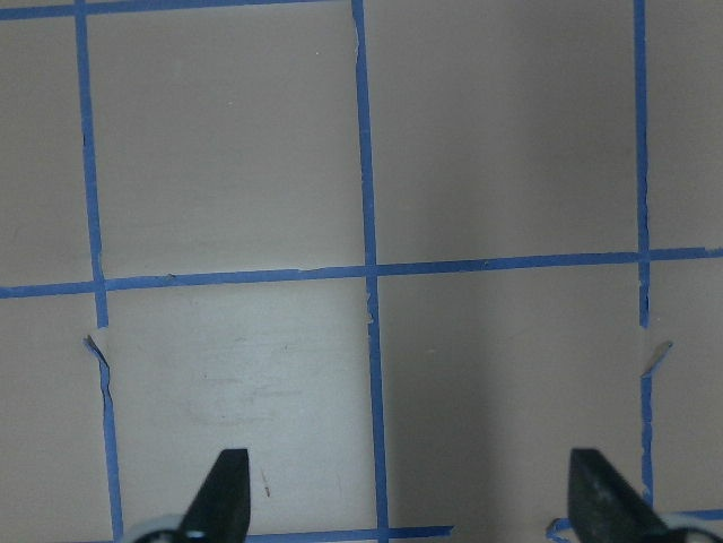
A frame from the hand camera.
**Question:** Which way is the blue tape at (109, 415) from the fingertips, left or right, and how far? Report lengths in cm.
**Answer:** left: 24.2

**Question:** How much approach distance remains between the fingertips and the blue tape at (109, 415)? Report lengths in cm.
**Answer:** 29.9

